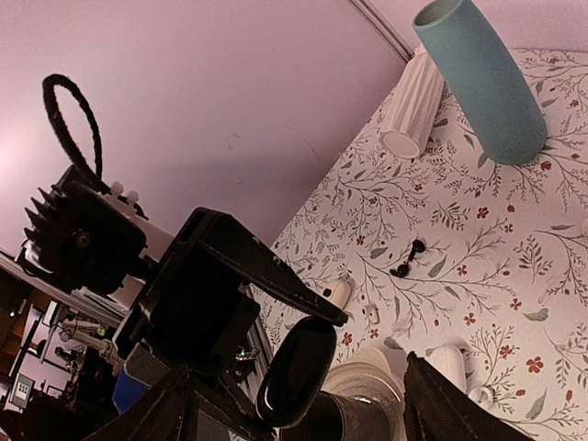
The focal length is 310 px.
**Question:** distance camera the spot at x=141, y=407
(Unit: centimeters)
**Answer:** roughly 6.5 centimeters

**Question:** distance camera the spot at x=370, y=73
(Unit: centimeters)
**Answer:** roughly 71.2 centimeters

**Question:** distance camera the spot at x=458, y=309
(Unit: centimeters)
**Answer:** roughly 31.2 centimeters

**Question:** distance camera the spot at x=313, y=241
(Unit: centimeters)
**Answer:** roughly 60.6 centimeters

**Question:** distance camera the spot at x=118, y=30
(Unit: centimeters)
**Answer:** roughly 49.8 centimeters

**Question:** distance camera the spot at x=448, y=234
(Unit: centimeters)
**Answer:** roughly 37.4 centimeters

